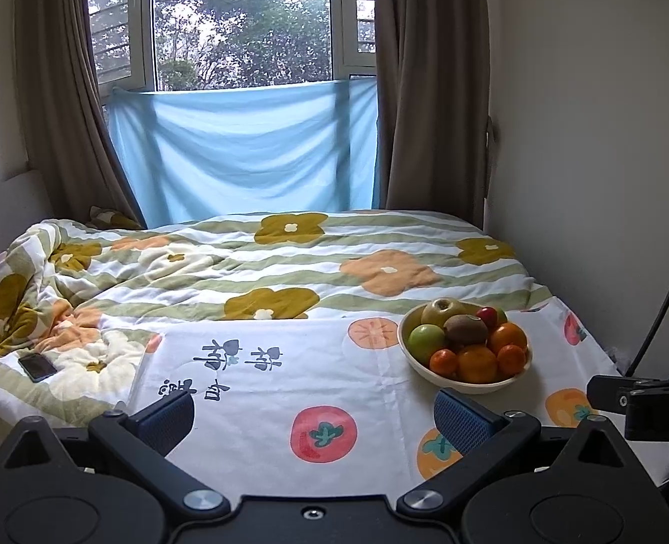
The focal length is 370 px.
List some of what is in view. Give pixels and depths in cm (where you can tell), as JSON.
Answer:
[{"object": "flowered quilt", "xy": [270, 266], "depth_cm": 119.0}, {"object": "blue sheet", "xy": [245, 156], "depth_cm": 171.9}, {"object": "cream bowl", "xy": [468, 386]}, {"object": "white fruit-print cloth", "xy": [270, 386], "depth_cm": 46.9}, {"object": "phone", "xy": [37, 366], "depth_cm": 72.1}]

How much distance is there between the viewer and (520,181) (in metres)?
1.37

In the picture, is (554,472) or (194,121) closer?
(554,472)

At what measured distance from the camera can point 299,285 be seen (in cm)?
106.0

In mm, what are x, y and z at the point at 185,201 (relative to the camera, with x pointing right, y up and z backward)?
(-747, 370, -1762)

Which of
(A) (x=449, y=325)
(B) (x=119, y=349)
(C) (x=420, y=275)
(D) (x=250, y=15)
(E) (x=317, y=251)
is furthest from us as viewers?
(D) (x=250, y=15)

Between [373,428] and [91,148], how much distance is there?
1781 millimetres

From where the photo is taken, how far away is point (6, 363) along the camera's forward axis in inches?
27.00

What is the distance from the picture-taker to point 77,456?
75mm

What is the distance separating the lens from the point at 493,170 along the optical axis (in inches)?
61.94

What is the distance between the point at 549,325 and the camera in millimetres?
581

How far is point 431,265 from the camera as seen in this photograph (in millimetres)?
1187

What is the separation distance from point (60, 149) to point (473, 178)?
2.00 metres

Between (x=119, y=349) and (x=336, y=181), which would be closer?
(x=119, y=349)

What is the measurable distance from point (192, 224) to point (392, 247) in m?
0.83

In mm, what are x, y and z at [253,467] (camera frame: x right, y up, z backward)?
(-86, -209, -356)

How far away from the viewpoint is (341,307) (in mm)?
965

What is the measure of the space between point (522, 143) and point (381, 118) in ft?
2.12
